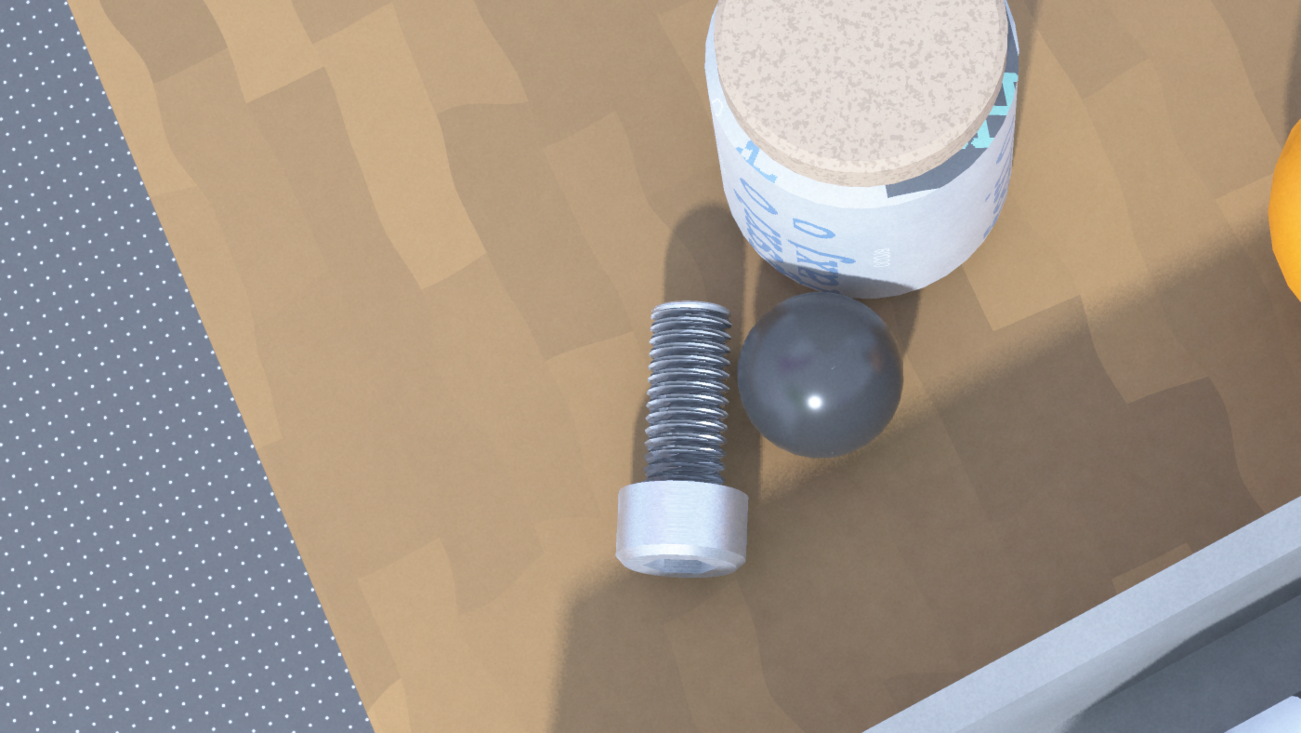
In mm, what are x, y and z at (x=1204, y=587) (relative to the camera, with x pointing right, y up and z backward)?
(122, -49, -900)

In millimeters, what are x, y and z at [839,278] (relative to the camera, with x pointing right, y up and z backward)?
(45, 21, -978)

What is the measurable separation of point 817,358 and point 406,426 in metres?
0.109

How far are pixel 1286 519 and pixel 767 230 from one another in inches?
5.74

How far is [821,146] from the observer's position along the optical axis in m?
0.903

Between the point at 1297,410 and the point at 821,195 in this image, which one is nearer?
the point at 821,195

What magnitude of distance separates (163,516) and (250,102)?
35.41 inches

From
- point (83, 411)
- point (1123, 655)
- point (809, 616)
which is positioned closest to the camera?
point (1123, 655)

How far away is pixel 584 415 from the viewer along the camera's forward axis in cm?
99.6

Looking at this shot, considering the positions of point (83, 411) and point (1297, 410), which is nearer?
point (1297, 410)

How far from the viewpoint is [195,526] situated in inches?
74.80

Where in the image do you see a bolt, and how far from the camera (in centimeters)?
[685, 454], 96.8 centimeters

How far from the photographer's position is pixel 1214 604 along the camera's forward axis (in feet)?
3.002

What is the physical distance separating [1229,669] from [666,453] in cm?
14.3

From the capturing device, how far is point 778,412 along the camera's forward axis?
0.960 meters

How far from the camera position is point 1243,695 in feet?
3.168

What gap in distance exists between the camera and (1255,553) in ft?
2.956

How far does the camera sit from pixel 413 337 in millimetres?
1004
